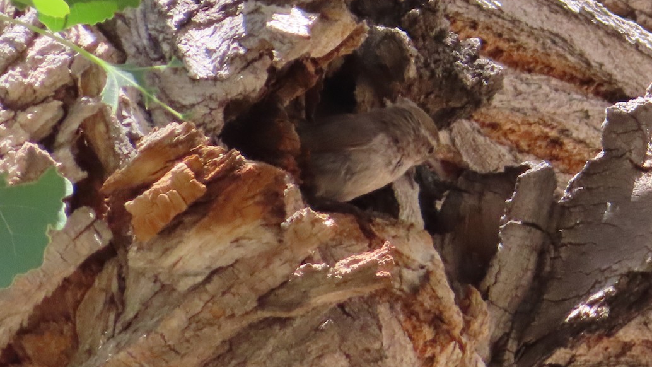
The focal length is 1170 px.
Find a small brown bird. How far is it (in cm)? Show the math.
Pixel: (366, 150)
Edge pixels: (305, 171), (435, 125)
Apparent span = √((435 - 305)² + (171 - 125)²) = 138 px
Physical span ≈ 9.5 cm
Depth = focal length · physical span / apparent span = 1170 · 9.5 / 138 = 80.5 cm
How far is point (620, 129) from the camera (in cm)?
80.1
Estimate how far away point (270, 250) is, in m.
0.62
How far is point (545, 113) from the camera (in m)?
0.95
